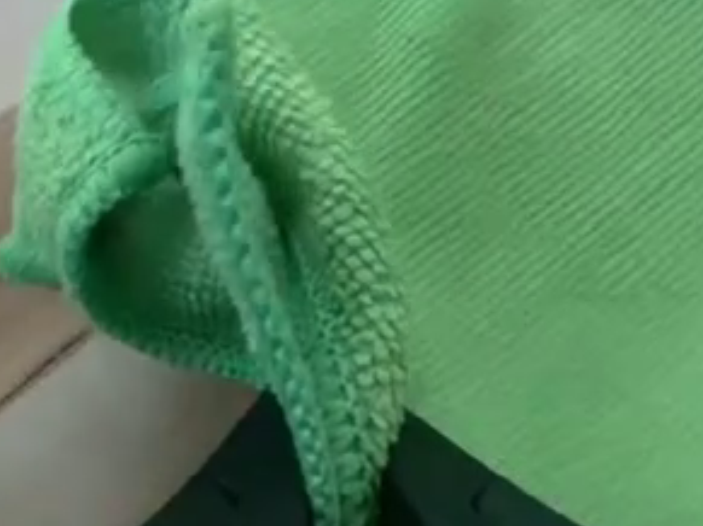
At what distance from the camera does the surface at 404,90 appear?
14.8 cm

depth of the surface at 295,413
8.7 cm

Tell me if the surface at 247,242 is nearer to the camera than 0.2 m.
Yes

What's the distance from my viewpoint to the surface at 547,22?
15.8 cm

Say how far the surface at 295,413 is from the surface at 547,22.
10.5 cm

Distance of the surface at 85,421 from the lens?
13.1 cm

